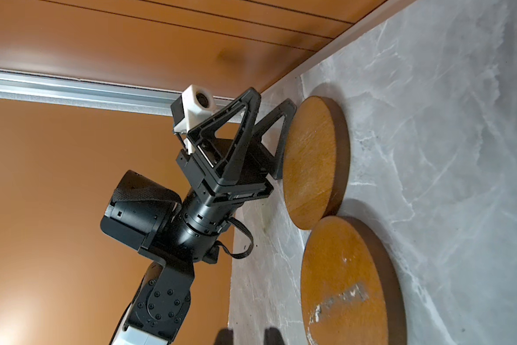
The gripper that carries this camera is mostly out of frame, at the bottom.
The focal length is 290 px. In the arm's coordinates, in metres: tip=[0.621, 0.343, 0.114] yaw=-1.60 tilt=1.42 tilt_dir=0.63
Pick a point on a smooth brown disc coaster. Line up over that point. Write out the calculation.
Smooth brown disc coaster: pixel (351, 298)
Going straight down, the gripper lands at: (474, 336)
Gap right in the picture ≈ -0.068 m
Gap up in the picture ≈ 0.017 m
Picture right, in the arm's axes = (cos(yaw), sin(yaw)) = (cos(-1.60), sin(-1.60)) = (-0.029, -1.000)
Picture up, in the arm's axes = (-sin(yaw), cos(yaw)) = (1.000, -0.029)
Move = gap right · picture right + gap up · picture up = -0.068 · (-0.029, -1.000) + 0.017 · (1.000, -0.029) = (0.019, 0.068) m
New position = tip + move = (0.621, 0.343) + (0.019, 0.068) = (0.640, 0.411) m
Length of the move = √(0.019² + 0.068²) = 0.071 m
Lined up to begin with (within 0.02 m)? 0.071 ≥ 0.02, so no
